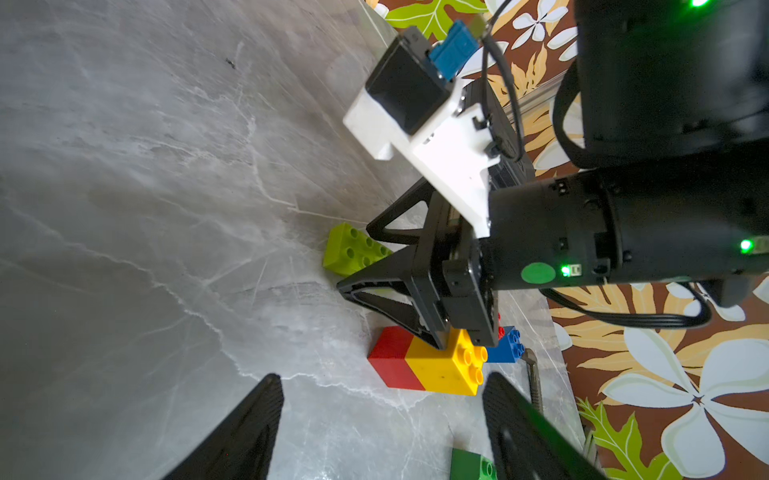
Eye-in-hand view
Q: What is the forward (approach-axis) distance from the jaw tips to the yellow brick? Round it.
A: Roughly 5 centimetres.
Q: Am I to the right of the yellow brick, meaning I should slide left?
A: No.
